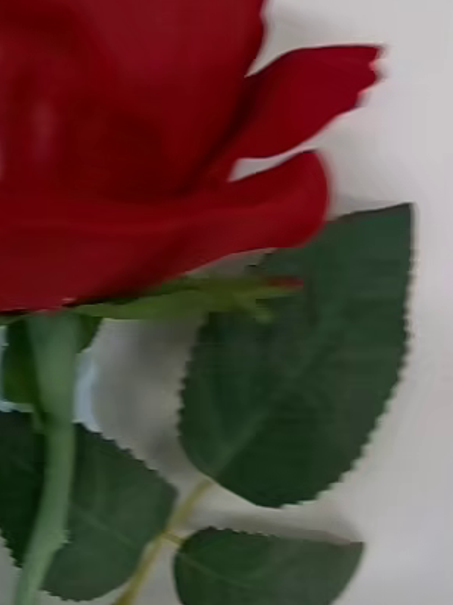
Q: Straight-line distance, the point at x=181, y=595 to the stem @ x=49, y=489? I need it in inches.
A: 2.0 in.
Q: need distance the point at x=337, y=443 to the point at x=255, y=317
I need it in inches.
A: 1.2 in.
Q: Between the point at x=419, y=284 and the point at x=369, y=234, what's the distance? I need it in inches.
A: 0.8 in.
